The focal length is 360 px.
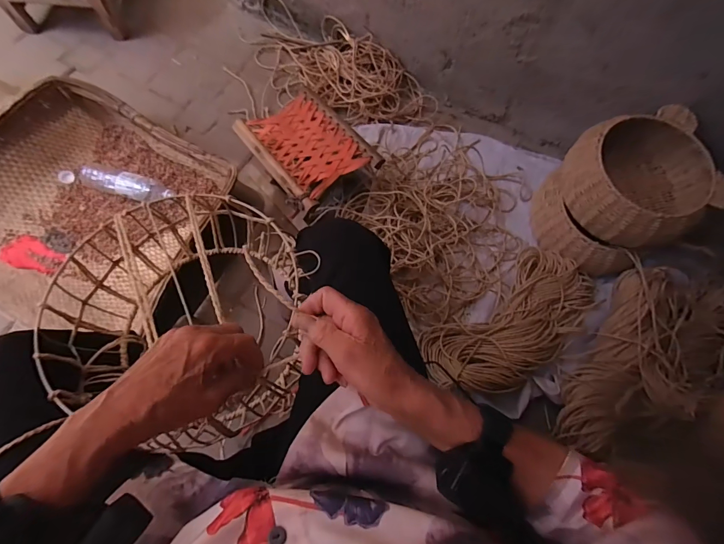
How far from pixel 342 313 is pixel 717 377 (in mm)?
1068

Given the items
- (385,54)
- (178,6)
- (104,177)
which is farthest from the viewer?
(178,6)

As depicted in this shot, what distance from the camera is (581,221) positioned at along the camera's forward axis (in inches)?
33.73

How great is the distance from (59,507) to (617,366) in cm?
91.7

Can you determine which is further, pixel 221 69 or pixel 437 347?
pixel 221 69

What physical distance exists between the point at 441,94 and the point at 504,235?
50.9 cm

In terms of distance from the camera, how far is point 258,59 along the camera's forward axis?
1173 millimetres

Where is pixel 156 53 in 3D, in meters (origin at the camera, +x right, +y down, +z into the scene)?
(-0.637, -0.678, 1.157)

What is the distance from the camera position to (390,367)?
29.5 centimetres

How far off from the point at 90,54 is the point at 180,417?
1375mm

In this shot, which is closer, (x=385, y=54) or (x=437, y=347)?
(x=437, y=347)

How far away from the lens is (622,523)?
257 millimetres

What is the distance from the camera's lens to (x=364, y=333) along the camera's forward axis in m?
0.303

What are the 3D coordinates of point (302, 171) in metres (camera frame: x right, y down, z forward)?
(-0.131, -0.224, 0.815)

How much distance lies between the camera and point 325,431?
35.6 centimetres

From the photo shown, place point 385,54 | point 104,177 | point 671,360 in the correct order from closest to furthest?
1. point 671,360
2. point 104,177
3. point 385,54

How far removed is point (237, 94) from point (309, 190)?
54.8cm

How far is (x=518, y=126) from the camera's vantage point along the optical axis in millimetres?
1120

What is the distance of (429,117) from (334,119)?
1.256ft

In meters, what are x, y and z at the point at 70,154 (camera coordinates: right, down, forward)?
(-0.765, -0.308, 0.985)

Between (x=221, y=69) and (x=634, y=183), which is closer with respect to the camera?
(x=634, y=183)

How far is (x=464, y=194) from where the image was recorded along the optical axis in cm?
100.0

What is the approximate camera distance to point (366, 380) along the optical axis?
0.970 feet
